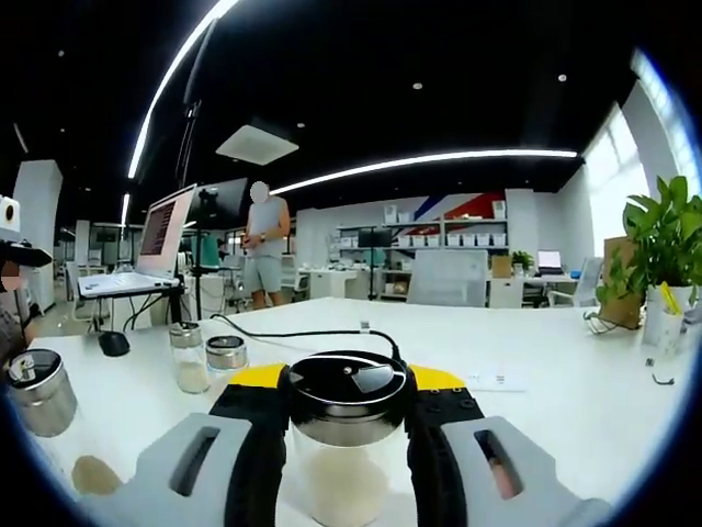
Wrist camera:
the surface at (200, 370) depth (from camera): 22.7 centimetres
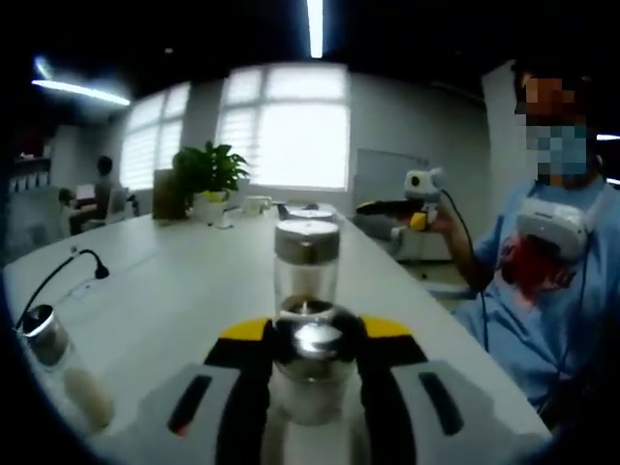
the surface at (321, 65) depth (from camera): 208.2 centimetres
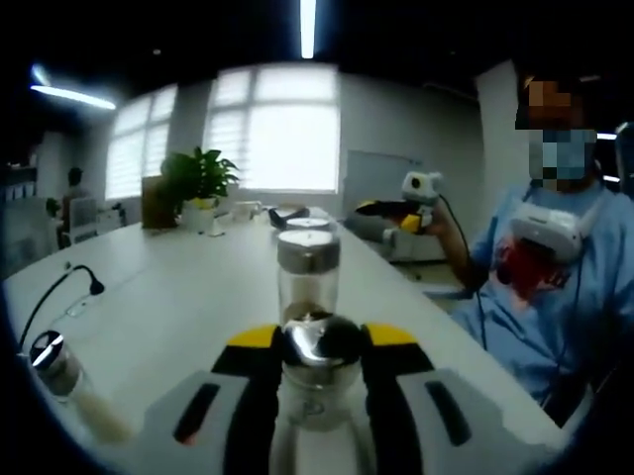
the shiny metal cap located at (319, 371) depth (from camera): 8.5 centimetres
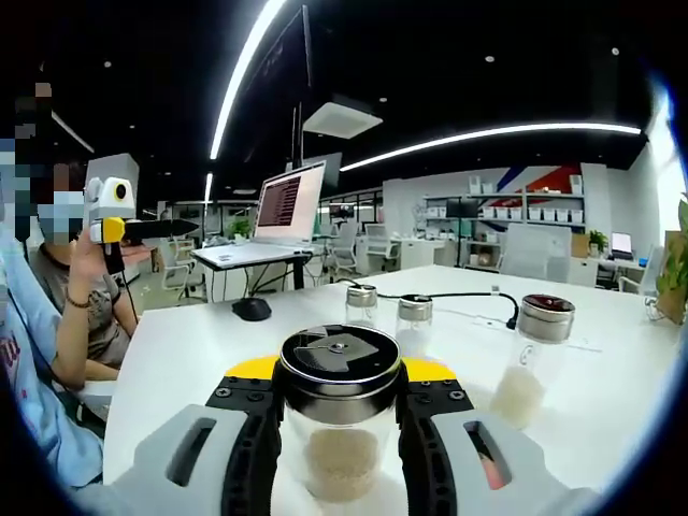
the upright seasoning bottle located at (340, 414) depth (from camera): 7.3 centimetres
